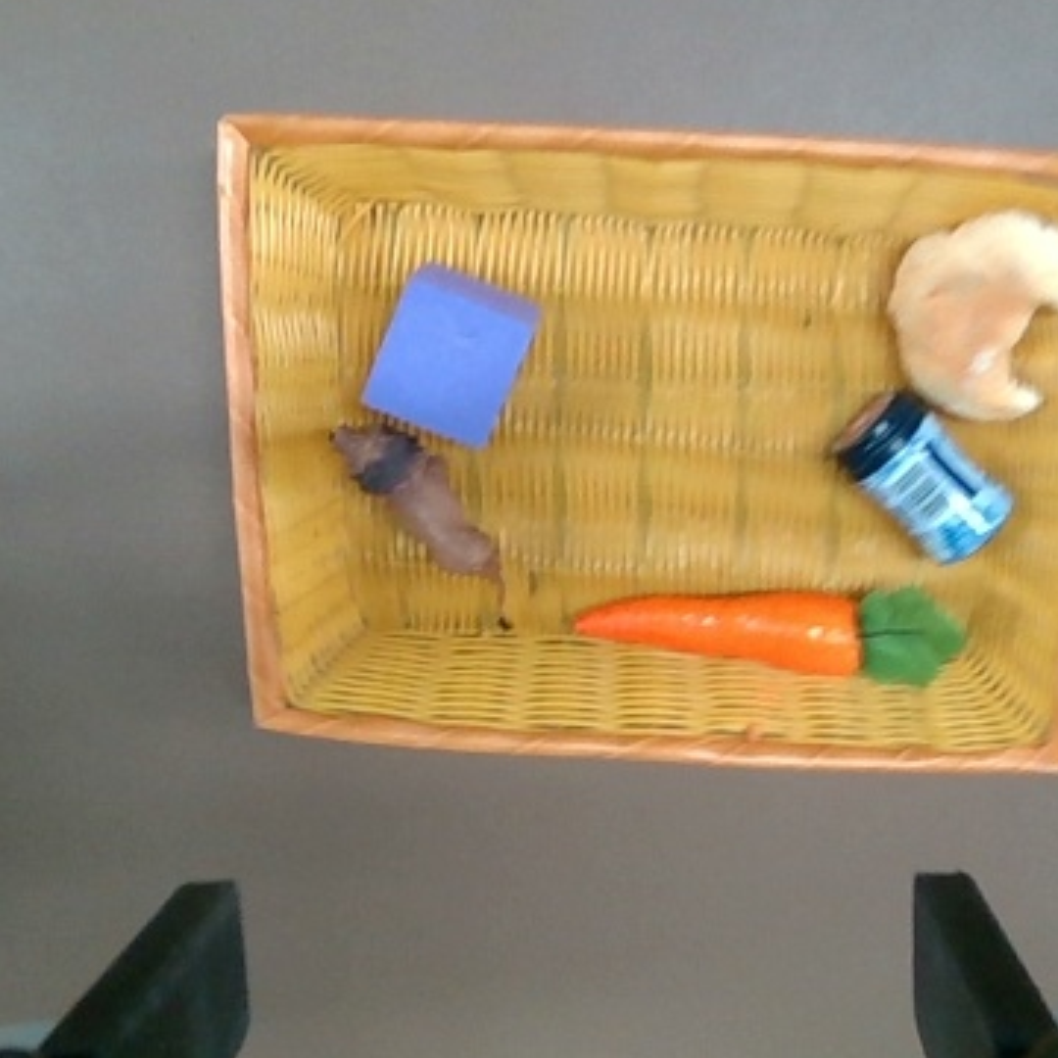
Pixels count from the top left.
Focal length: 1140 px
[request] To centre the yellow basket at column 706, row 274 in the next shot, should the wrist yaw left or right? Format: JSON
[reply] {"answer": "right"}
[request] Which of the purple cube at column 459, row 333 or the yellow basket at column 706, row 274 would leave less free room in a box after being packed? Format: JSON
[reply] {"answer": "the yellow basket"}
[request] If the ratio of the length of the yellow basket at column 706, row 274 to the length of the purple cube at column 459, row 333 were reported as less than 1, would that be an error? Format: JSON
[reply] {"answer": "yes"}
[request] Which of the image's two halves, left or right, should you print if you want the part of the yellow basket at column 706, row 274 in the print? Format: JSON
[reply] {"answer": "right"}
